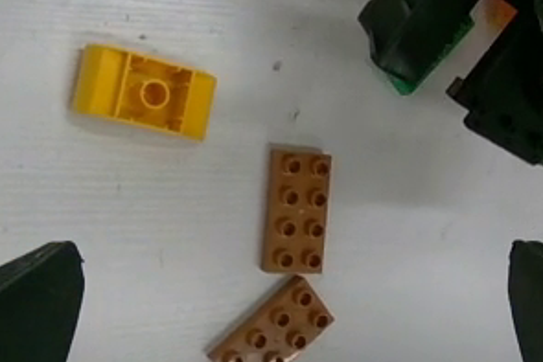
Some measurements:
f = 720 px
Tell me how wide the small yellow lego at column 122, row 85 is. Close to 3.1 centimeters.
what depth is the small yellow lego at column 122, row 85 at Depth: 31.6 centimeters.
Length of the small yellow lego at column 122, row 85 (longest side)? I'd guess 6.0 centimeters.
